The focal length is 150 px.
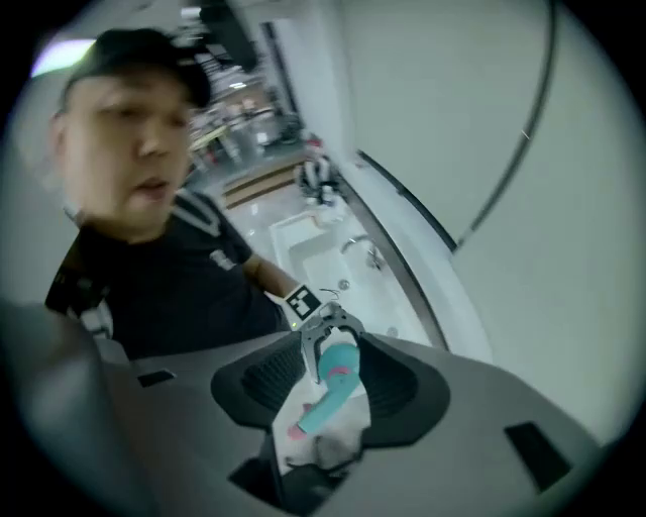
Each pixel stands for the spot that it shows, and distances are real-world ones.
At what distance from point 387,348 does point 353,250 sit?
84.6 centimetres

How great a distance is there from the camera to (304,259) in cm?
96.8

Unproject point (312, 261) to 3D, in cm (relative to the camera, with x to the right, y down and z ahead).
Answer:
(-9.2, 1.1, 98.9)

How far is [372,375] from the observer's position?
0.274 ft

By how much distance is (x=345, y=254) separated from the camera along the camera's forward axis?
0.938 metres

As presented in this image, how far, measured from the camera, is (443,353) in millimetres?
62

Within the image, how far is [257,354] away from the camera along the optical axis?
0.070m

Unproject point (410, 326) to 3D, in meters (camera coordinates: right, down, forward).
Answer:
(0.369, 0.297, 0.588)

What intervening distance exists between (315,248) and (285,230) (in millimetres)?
257

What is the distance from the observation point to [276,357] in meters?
0.076

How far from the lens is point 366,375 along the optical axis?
89 mm

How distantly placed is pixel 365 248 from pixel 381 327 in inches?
16.92

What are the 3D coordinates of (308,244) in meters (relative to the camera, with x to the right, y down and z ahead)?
(-0.113, -0.090, 0.939)

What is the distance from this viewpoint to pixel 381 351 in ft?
0.255

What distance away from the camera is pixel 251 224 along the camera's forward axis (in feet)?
7.545

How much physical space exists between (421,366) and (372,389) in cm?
4.6
